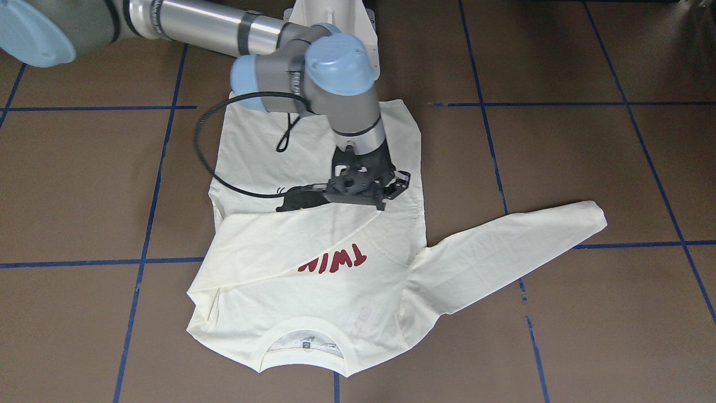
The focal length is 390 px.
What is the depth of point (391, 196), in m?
0.680
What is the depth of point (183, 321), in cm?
76.3
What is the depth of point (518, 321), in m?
0.790
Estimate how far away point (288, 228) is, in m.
0.848
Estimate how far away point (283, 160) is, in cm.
92.0
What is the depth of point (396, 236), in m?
0.856
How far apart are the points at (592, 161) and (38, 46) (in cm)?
113.0
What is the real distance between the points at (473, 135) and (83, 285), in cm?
93.5
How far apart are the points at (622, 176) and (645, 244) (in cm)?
17.6
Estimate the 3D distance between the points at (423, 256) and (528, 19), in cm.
84.4
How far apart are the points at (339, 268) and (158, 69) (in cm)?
72.3
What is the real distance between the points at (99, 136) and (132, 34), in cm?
35.9
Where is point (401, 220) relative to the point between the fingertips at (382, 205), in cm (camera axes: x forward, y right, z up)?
13.3, 5.0, -3.4
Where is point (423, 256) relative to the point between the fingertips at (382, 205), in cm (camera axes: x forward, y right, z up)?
8.9, 9.1, -10.9
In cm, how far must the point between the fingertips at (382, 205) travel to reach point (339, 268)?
18.1
